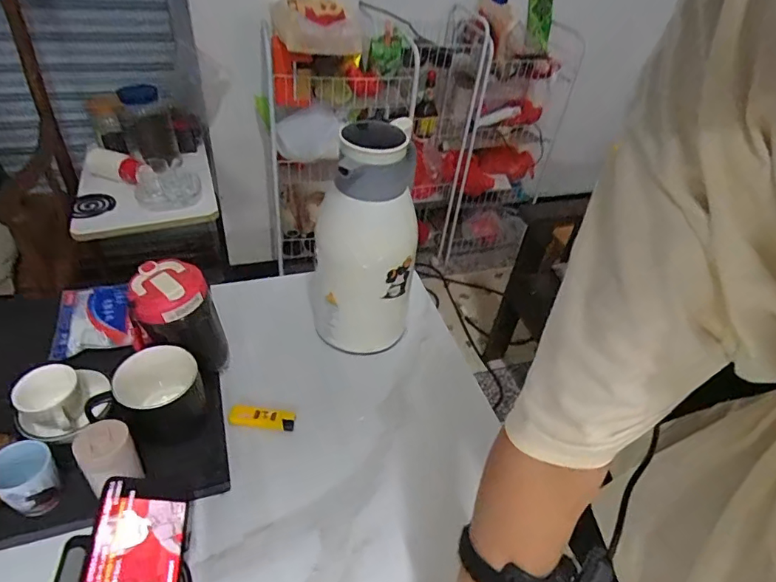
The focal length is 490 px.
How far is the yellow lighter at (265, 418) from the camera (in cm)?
62.2
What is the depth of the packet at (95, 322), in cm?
68.6
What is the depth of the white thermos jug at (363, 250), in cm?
68.7
